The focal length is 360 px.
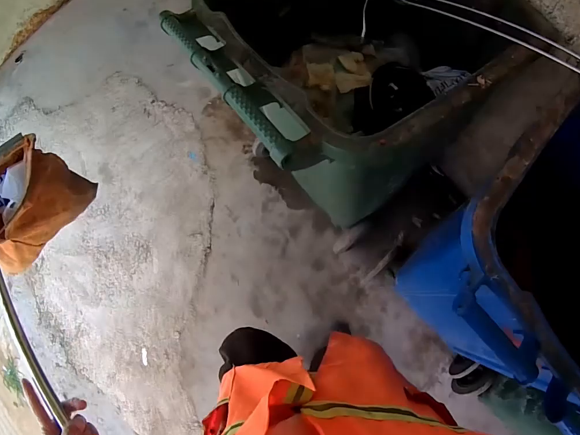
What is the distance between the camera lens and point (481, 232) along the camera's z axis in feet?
1.432

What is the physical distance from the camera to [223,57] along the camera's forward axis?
0.563 metres

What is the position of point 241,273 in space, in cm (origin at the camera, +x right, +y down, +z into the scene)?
(-20.8, 23.6, 150.0)

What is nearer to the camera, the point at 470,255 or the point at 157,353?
the point at 470,255

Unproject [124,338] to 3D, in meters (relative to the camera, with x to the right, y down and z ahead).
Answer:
(-0.769, 0.532, 1.436)

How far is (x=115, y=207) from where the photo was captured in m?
1.583

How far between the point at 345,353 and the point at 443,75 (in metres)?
0.822

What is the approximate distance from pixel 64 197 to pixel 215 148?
35.33 inches

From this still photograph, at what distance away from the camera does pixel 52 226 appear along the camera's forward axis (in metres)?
0.801

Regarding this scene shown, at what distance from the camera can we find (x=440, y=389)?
1338 mm

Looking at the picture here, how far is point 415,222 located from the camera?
5.290 feet

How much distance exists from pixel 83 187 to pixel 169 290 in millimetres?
708

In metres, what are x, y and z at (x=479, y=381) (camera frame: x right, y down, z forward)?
(0.759, 0.658, 1.179)

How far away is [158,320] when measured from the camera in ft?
4.749

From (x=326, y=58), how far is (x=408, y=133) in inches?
24.19

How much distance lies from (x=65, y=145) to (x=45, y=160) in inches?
46.31

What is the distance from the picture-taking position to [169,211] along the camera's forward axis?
1576mm

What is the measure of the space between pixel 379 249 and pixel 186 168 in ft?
3.225

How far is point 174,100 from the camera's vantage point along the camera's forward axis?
1761 millimetres
